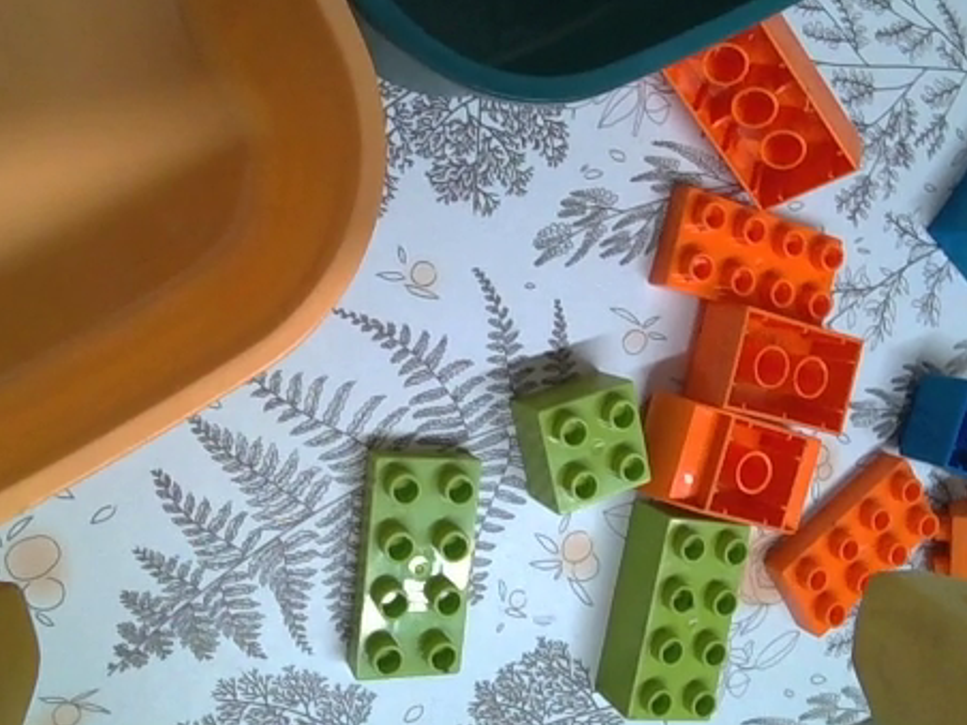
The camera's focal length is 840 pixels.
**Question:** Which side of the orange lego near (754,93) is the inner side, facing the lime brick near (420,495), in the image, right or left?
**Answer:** left

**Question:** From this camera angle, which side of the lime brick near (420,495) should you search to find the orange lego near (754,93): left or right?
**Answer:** right

